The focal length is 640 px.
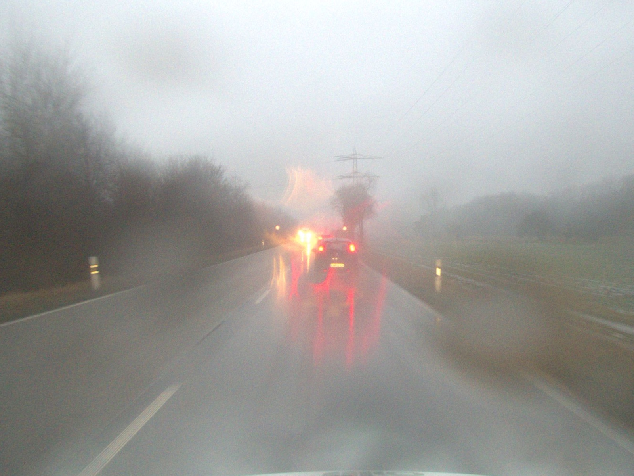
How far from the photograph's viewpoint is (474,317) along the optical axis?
12.2 meters

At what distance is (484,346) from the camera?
9.25 metres

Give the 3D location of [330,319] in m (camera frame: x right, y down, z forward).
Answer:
(0.47, 2.73, 22.65)

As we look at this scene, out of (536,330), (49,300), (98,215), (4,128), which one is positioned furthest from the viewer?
(98,215)

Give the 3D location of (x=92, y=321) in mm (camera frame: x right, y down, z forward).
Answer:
(-3988, 1416, 11547)

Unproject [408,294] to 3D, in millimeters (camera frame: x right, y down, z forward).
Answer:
(2498, 1476, 17330)

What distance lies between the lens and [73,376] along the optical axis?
7.09m

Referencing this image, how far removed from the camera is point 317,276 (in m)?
22.6

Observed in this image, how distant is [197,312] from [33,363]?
540 centimetres

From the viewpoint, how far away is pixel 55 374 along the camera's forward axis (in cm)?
710

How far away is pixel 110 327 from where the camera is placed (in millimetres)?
10723

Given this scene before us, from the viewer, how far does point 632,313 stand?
832 inches

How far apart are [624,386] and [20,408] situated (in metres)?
5.79

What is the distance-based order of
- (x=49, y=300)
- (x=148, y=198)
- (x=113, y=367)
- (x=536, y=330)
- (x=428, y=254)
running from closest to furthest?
(x=113, y=367)
(x=536, y=330)
(x=49, y=300)
(x=428, y=254)
(x=148, y=198)

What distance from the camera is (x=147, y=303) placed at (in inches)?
581

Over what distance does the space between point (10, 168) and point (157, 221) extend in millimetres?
14686

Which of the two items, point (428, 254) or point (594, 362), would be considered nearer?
point (594, 362)

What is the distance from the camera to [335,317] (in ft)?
74.1

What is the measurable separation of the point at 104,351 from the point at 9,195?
14.0m

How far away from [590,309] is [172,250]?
25903mm

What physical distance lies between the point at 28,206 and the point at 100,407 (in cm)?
1836

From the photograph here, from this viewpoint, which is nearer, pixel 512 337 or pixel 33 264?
pixel 512 337

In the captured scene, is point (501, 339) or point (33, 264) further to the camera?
point (33, 264)
